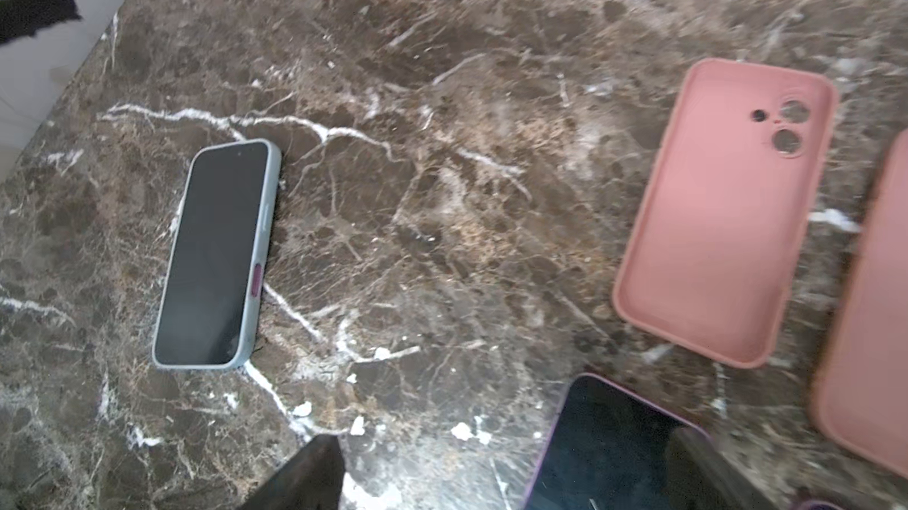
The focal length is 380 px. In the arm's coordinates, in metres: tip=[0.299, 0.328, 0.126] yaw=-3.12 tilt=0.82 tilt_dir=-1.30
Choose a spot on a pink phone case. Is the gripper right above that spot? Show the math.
Pink phone case: at (708, 267)
Going straight down, the gripper lands at: (554, 408)
Gap right in the picture ≈ 0.081 m
Gap up in the picture ≈ 0.063 m
Picture right, in the arm's axes = (cos(yaw), sin(yaw)) = (cos(-3.12), sin(-3.12)) = (-1.000, -0.022)
Picture up, in the arm's axes = (-sin(yaw), cos(yaw)) = (0.022, -1.000)
Move = gap right × picture right + gap up × picture up = 0.081 × (-1.000, -0.022) + 0.063 × (0.022, -1.000) = (-0.080, -0.065) m
Goal = tip + move = (0.299, 0.328) + (-0.080, -0.065) = (0.219, 0.263) m
Length of the move = √((-0.080)² + (-0.065)²) = 0.103 m
Lined up (within 0.02 m)? 0.103 ≥ 0.02, so no
